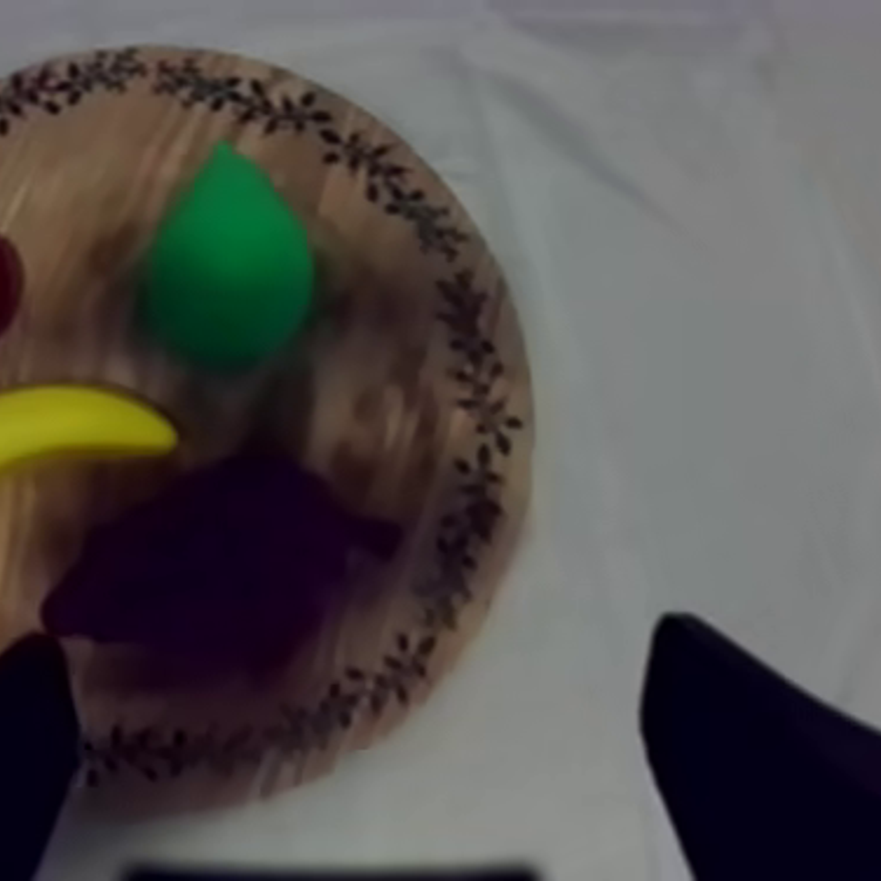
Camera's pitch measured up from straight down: 17°
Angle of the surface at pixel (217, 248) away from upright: 75°
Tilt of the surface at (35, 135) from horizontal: 5°
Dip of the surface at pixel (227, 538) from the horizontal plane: 12°
